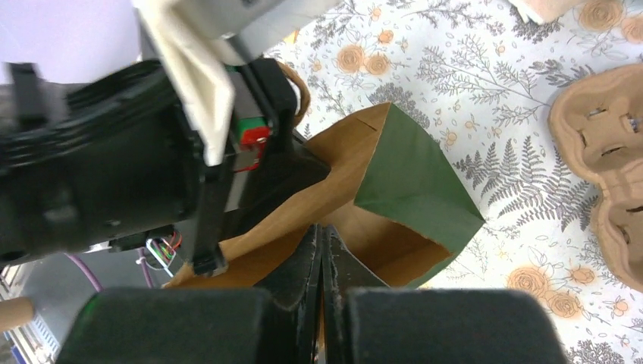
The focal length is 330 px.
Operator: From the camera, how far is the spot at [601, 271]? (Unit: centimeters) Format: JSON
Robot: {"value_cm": 35.6}
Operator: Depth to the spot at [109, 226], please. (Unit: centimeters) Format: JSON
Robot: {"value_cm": 10.8}
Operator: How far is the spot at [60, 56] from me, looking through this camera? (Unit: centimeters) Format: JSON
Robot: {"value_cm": 56.1}
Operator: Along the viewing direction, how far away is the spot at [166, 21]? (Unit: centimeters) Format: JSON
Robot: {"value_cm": 6.3}
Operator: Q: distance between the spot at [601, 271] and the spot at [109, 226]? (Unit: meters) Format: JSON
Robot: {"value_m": 0.458}
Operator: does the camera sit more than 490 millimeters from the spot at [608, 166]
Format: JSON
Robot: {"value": false}
